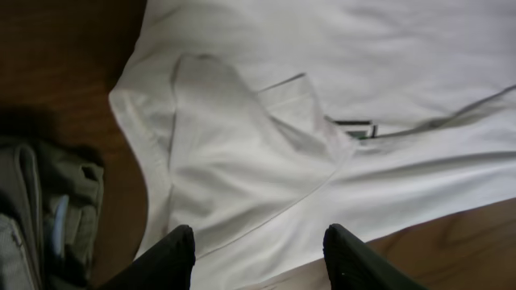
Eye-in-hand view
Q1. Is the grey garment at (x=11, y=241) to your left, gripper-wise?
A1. Yes

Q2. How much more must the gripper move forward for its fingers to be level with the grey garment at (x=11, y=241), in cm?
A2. Around 5.6 centimetres

